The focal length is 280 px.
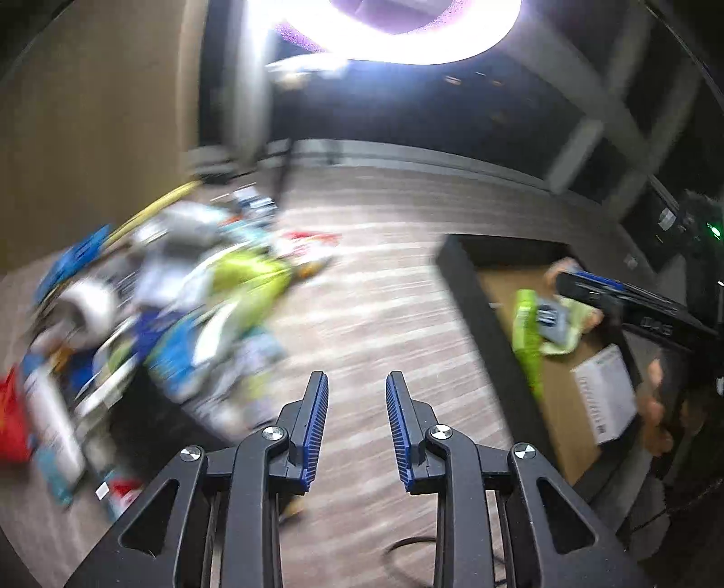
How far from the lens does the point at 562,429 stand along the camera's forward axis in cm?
24.1

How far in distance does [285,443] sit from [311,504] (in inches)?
5.63

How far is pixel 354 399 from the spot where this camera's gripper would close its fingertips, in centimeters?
10.3

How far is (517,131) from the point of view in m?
0.512

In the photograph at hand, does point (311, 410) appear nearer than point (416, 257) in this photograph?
Yes

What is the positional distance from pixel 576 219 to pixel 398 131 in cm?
64.5

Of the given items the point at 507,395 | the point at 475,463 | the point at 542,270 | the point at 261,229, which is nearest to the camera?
the point at 475,463

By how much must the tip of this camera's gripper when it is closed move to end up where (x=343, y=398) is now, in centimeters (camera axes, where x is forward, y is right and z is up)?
(9.3, -1.2, -4.2)

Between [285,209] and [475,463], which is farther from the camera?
[285,209]

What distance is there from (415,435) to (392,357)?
0.588 ft

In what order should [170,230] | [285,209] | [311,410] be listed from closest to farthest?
[311,410] → [170,230] → [285,209]

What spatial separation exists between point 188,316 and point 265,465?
168mm

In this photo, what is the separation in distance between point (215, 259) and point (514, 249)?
0.383m

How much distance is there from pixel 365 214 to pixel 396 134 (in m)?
0.241

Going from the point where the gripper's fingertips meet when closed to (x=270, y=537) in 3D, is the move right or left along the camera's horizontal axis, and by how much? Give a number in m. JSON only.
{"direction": "left", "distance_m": 0.019}

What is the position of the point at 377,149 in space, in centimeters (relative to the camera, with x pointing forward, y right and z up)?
(46.5, 3.8, 29.8)

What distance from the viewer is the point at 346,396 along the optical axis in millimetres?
225

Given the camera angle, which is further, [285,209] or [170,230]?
[285,209]

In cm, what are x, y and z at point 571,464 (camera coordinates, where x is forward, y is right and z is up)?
(21.7, 25.6, -18.9)

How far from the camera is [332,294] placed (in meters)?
0.279

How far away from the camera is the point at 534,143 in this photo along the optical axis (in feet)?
1.811

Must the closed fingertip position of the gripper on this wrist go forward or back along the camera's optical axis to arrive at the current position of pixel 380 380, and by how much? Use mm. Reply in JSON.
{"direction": "forward", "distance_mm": 108}

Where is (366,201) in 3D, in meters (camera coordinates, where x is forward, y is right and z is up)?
(0.383, 0.013, 0.152)

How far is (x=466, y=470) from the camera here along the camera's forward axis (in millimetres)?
59

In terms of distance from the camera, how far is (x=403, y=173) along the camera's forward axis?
18.31 inches

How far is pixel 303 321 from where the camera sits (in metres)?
0.255

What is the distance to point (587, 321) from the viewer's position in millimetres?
312
